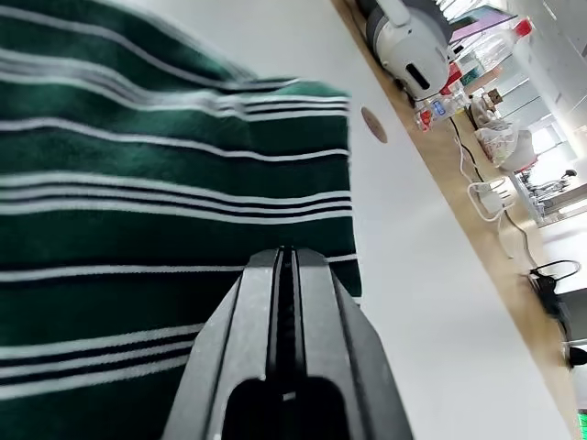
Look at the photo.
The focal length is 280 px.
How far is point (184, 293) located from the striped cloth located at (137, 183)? Approximately 1.5 inches
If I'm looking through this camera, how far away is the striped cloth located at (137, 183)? Approximately 3.4 inches
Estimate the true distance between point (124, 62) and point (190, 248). Approximately 3.0 inches
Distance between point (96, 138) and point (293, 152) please Approximately 2.9 inches
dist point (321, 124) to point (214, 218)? Approximately 3.0 inches
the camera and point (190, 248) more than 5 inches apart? No
